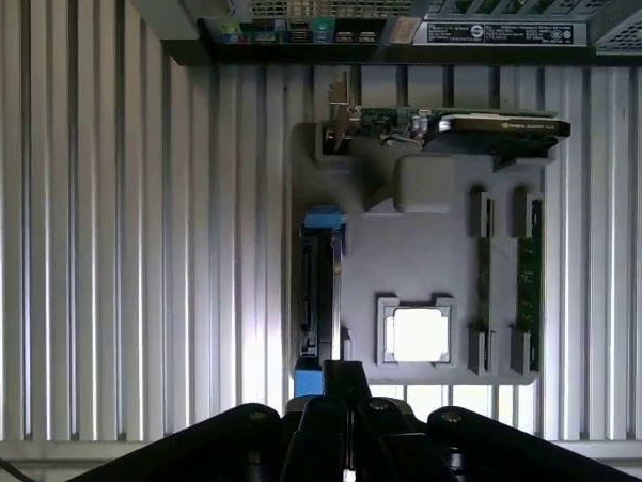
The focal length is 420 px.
- the disk at (x=317, y=298) camera depth: 19.5 cm.
- the grey parts holder at (x=419, y=244) distance from viewpoint: 34.7 cm.
- point (x=293, y=193) depth value: 35.0 cm.
- point (x=25, y=191) depth from viewpoint: 35.0 cm.
- distance from the disk at (x=317, y=298) to the grey parts holder at (x=419, y=244): 17.4 cm.
- point (x=499, y=175) z-depth: 34.9 cm.
